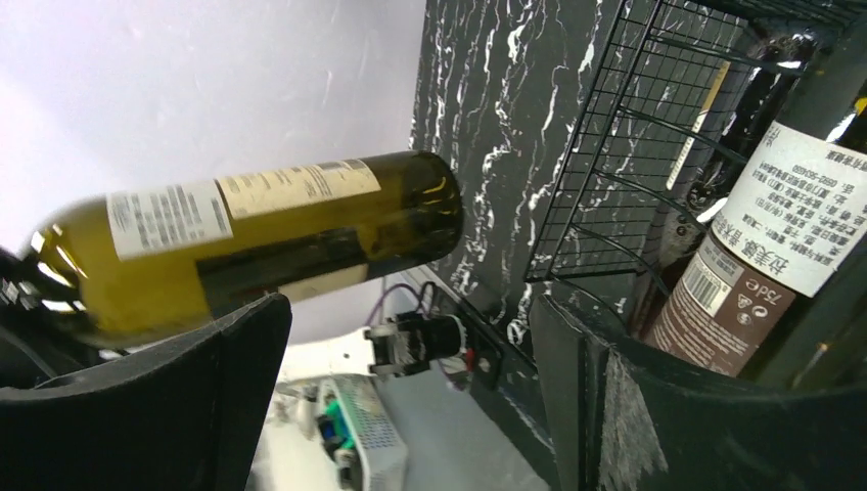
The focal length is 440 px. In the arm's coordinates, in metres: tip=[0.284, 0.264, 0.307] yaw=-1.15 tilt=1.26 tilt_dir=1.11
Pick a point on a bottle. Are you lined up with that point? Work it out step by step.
Bottle: pixel (148, 260)
Where the gripper would land if lowered vertically: (818, 264)
Gap right in the image: about -0.084 m
Gap up in the image: about 0.011 m
Image right, in the arm's axes = (cos(yaw), sin(yaw)) = (cos(-1.15), sin(-1.15)) = (0.408, -0.913)
Image up, in the arm's axes = (-sin(yaw), cos(yaw)) = (0.913, 0.408)
Move = gap right * image right + gap up * image up = -0.084 * (0.408, -0.913) + 0.011 * (0.913, 0.408) = (-0.024, 0.081) m
Target = tip + move = (0.284, 0.264) + (-0.024, 0.081) = (0.260, 0.345) m
Length of the move = sqrt((-0.024)^2 + 0.081^2) = 0.084 m
Lined up (within 0.02 m)? 0.084 >= 0.02, so no
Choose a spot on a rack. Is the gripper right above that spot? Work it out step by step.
Rack: pixel (660, 60)
Where the gripper would land if lowered vertically: (818, 264)
Gap right in the image: about -0.110 m
Gap up in the image: about 0.164 m
Image right, in the arm's axes = (cos(yaw), sin(yaw)) = (cos(-1.15), sin(-1.15)) = (0.408, -0.913)
Image up, in the arm's axes = (-sin(yaw), cos(yaw)) = (0.913, 0.408)
Move = gap right * image right + gap up * image up = -0.110 * (0.408, -0.913) + 0.164 * (0.913, 0.408) = (0.105, 0.167) m
Target = tip + move = (0.284, 0.264) + (0.105, 0.167) = (0.389, 0.431) m
Length of the move = sqrt(0.105^2 + 0.167^2) = 0.197 m
Lined up (within 0.02 m)? 0.197 >= 0.02, so no
